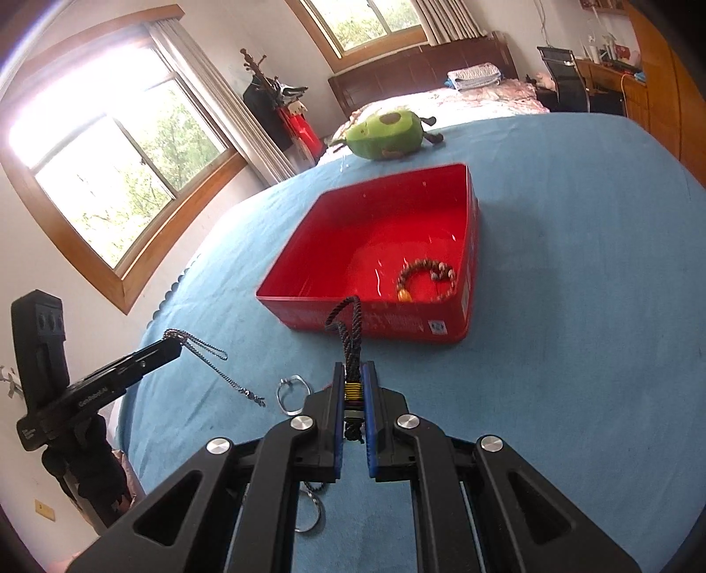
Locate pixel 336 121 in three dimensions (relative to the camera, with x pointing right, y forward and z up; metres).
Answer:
(-0.171, 2.447, 1.928)

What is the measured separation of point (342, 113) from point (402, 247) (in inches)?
108.83

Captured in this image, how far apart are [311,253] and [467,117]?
1.620 meters

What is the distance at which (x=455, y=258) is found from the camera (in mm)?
308

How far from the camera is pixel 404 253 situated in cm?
35.5

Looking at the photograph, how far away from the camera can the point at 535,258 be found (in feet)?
0.828

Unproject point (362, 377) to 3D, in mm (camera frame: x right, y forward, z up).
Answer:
(4, 113, -33)

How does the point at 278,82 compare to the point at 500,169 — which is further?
the point at 278,82

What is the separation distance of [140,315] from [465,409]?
162.2cm

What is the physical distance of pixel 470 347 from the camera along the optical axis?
0.237m

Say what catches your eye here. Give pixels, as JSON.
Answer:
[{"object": "red box", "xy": [468, 304]}, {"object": "dark braided cord charm", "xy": [349, 326]}, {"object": "brown bead bracelet", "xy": [424, 280]}]

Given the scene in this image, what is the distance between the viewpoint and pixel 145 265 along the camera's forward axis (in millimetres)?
1228

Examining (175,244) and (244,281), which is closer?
(244,281)

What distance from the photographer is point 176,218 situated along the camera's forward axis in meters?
1.409

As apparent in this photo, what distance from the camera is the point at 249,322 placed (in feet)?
1.391

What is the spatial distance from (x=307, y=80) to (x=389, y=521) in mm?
3203

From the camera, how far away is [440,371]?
23.8 centimetres
